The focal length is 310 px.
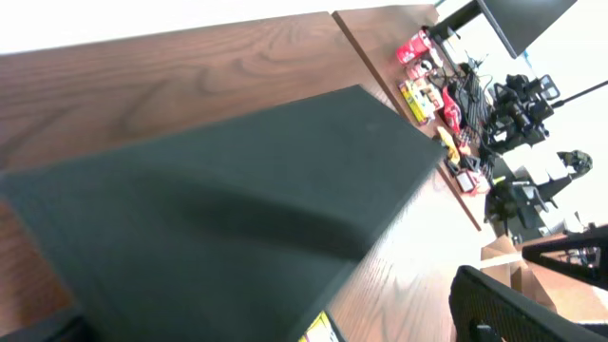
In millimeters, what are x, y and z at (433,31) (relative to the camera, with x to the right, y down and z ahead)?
(623, -685, 1501)

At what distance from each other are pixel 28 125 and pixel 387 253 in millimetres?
531

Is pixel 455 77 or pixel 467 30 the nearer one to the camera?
pixel 455 77

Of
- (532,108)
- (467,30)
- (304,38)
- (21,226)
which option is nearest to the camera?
(21,226)

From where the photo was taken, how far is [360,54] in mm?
894

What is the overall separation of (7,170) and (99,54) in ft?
0.53

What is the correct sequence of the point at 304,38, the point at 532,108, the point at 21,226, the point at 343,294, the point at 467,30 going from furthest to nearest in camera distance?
the point at 467,30
the point at 532,108
the point at 304,38
the point at 343,294
the point at 21,226

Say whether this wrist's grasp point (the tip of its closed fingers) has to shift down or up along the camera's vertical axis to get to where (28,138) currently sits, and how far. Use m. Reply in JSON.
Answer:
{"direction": "up", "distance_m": 0.063}

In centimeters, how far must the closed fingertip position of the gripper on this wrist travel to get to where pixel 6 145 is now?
30.4

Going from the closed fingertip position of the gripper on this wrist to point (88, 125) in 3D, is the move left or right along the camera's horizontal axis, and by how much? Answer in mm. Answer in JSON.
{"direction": "left", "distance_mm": 218}

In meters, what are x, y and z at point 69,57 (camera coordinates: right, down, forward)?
(-0.249, -0.120, 0.321)

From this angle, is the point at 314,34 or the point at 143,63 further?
the point at 314,34

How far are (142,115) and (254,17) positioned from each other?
1.108ft

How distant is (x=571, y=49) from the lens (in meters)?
2.09

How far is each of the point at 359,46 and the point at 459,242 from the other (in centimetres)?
60.7

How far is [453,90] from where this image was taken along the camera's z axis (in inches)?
49.30

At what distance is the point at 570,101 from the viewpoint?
5.054ft

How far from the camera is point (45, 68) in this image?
0.986ft

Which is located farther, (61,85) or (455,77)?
(455,77)

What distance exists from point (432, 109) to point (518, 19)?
0.77 metres

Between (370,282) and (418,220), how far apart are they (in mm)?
258

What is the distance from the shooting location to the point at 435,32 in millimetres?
1494

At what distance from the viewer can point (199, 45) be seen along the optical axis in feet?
1.50

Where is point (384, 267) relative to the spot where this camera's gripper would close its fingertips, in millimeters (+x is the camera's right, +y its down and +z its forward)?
(138, 136, 449)

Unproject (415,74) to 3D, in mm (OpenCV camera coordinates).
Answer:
(373, -332, 1051)

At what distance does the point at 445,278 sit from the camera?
0.68m

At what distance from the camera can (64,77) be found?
0.31m
